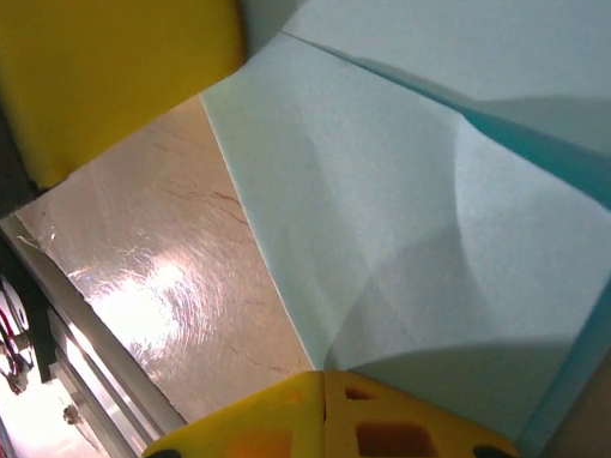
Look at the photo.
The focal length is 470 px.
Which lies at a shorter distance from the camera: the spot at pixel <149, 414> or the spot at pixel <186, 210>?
the spot at pixel <186, 210>

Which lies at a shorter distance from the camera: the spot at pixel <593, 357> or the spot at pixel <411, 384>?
the spot at pixel <593, 357>

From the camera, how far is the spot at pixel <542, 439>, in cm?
approx. 6.4 cm

